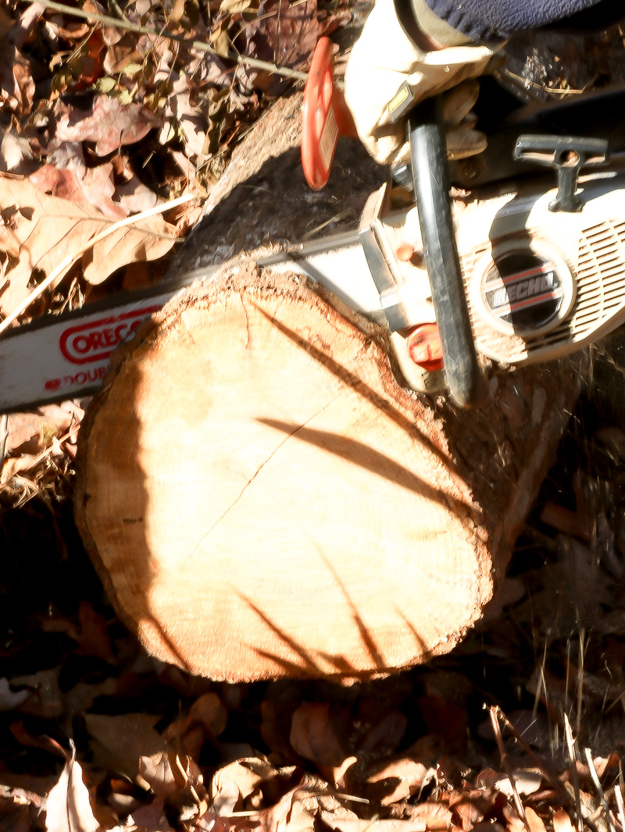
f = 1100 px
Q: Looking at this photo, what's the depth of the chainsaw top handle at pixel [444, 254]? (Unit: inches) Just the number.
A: 33.1
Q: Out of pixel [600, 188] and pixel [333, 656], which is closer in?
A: pixel [600, 188]
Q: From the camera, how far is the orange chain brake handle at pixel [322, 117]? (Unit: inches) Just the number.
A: 34.3
